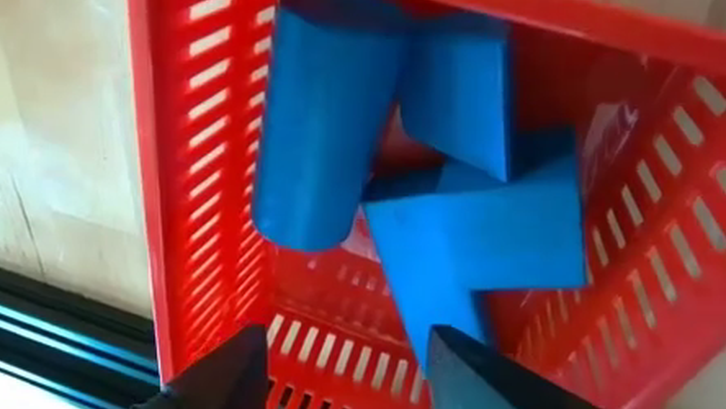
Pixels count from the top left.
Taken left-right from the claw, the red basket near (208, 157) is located 1.3 inches to the left.
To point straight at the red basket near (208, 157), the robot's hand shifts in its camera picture up.
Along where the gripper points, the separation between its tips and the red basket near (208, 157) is 1.2 inches.
